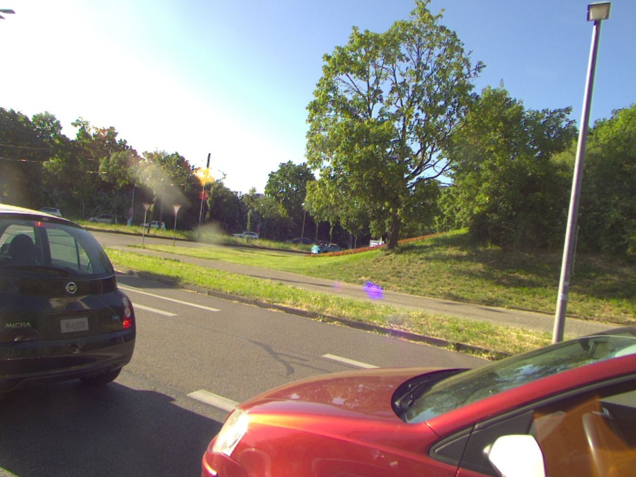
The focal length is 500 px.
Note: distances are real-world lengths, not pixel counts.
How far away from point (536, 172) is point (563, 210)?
72.0 inches

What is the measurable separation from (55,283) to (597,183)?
21.4 meters

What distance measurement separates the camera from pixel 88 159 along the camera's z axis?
72342mm

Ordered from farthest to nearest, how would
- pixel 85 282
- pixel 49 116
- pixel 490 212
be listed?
pixel 49 116
pixel 490 212
pixel 85 282

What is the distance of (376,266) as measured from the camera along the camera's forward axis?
2284cm

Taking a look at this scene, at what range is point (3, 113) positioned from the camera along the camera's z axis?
2412 inches

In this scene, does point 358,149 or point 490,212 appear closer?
point 358,149

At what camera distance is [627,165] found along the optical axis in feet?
72.5

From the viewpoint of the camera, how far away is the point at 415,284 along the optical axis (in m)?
19.2

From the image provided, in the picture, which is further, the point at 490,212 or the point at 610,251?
the point at 490,212

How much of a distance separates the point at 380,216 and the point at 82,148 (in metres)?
50.1

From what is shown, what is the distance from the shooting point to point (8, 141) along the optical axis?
5876cm

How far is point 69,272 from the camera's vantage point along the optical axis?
3.77m

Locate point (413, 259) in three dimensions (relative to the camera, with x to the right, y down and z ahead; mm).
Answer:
(4277, 904, 22979)

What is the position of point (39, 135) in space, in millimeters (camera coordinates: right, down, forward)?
(-39691, -14198, 67281)

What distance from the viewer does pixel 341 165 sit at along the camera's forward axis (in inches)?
866

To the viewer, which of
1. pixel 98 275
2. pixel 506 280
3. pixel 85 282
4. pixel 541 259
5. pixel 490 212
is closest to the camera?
pixel 85 282

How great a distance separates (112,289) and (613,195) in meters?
20.7

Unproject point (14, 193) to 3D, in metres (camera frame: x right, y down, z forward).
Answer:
(-41.87, -6.06, 64.54)

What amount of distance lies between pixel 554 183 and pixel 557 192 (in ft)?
1.57

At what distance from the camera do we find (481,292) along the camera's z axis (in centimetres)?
1766

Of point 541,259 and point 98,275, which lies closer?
point 98,275

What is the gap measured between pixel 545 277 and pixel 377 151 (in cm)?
760
